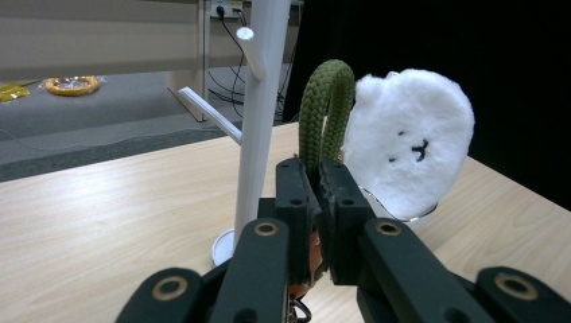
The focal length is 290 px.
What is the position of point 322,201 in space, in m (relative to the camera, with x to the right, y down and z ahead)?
(0.012, 0.013, 0.093)

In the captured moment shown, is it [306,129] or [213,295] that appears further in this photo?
[306,129]

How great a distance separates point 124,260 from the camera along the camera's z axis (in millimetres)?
262

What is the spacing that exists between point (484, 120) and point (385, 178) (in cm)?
79.4

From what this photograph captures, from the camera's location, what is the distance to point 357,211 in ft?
0.257

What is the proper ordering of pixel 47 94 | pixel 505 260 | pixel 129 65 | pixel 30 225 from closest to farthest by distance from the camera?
pixel 30 225, pixel 505 260, pixel 129 65, pixel 47 94

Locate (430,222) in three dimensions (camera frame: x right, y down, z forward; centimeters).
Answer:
(18.7, 7.9, 37.1)

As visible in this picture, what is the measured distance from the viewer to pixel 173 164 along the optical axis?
0.383m

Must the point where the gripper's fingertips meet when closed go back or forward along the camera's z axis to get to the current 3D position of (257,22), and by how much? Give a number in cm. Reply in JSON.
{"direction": "forward", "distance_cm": 4.0}

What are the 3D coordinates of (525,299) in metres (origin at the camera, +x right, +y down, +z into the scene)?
(0.044, 0.025, 0.052)

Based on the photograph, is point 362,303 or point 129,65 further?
point 129,65

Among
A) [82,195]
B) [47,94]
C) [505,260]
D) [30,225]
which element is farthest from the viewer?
[47,94]

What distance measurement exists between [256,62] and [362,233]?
0.105 metres

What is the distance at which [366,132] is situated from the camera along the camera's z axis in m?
0.255

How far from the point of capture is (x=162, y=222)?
11.94 inches

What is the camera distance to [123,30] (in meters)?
1.246

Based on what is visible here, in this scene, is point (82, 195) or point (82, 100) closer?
point (82, 195)

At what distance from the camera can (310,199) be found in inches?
3.49

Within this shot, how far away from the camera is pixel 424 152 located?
0.282 metres

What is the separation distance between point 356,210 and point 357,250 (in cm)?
1.2

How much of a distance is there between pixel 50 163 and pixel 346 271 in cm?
150.8

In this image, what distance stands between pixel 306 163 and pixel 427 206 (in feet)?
0.713

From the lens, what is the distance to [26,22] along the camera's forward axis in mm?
1086

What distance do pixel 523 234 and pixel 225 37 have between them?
4.854 feet

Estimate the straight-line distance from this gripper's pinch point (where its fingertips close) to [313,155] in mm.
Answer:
9

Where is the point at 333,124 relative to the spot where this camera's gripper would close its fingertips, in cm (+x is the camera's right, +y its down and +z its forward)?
(1.0, -2.2, 1.1)

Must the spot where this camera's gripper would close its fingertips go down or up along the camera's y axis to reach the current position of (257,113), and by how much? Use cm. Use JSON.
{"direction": "up", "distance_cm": 3.6}
